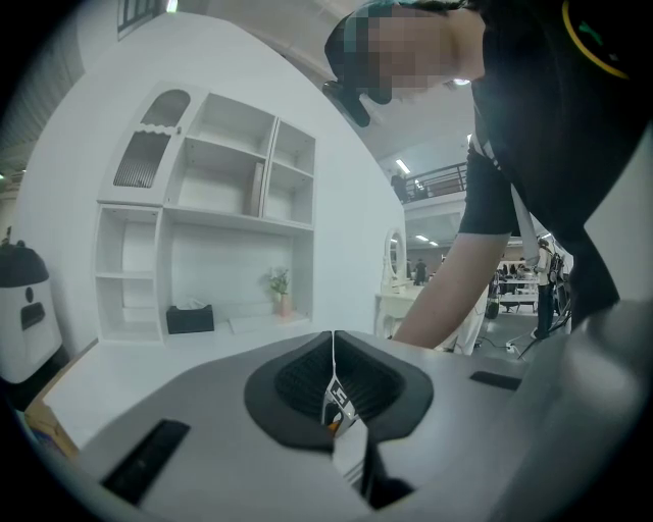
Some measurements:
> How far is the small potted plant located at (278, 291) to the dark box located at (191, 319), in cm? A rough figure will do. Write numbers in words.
forty-five centimetres
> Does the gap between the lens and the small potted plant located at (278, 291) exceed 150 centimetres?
no
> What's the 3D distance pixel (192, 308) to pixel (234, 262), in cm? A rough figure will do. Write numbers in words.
thirty-two centimetres
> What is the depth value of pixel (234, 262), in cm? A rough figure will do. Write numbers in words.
seventy-eight centimetres
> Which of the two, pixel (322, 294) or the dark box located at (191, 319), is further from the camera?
pixel (322, 294)
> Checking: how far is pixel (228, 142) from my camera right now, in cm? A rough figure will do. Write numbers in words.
seventy-two centimetres
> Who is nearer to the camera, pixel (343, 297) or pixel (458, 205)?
pixel (343, 297)
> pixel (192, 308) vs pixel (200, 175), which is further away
pixel (200, 175)
